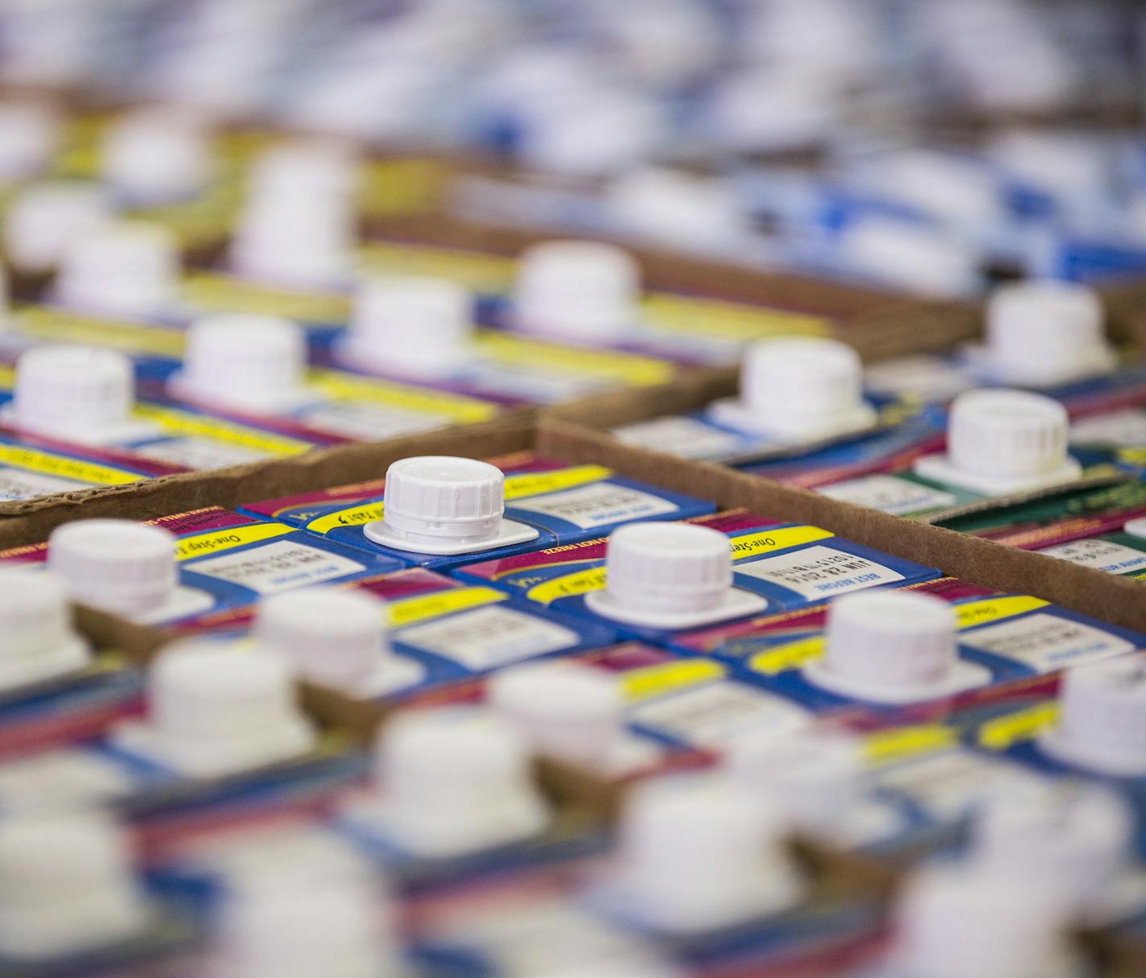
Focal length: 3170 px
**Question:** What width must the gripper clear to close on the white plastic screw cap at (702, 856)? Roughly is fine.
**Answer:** 0.04 m

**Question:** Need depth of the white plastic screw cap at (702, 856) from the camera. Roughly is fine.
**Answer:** 0.62 m

